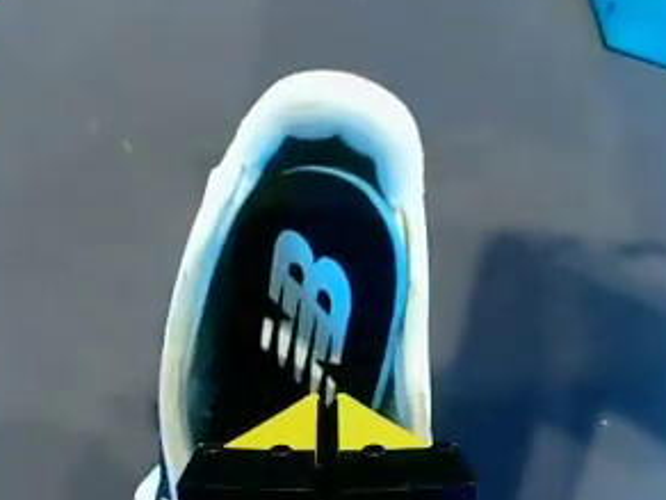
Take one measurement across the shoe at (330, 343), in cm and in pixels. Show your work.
Physical span ≈ 7.4 cm
Edge pixels: (167, 315), (427, 361)
Span in pixels = √((427 − 167)² + (361 − 315)²) = 264 px
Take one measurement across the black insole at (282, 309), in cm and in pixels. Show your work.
Physical span ≈ 5.2 cm
Edge pixels: (208, 295), (390, 330)
Span in pixels = √((390 − 208)² + (330 − 295)²) = 185 px
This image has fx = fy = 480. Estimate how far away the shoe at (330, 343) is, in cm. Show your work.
Depth = focal length × physical span / span in pixels = 480 × 7.4 / 264 = 13.5 cm
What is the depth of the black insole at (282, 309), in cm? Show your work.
Depth = focal length × physical span / span in pixels = 480 × 5.2 / 185 = 13.5 cm
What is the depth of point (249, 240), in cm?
14.0
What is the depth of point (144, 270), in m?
0.208
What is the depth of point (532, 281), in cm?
23.7
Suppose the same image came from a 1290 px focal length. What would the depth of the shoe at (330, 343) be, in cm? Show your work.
Depth = focal length × physical span / span in pixels = 1290 × 7.4 / 264 = 36.2 cm
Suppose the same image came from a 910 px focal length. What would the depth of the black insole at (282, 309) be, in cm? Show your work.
Depth = focal length × physical span / span in pixels = 910 × 5.2 / 185 = 25.6 cm
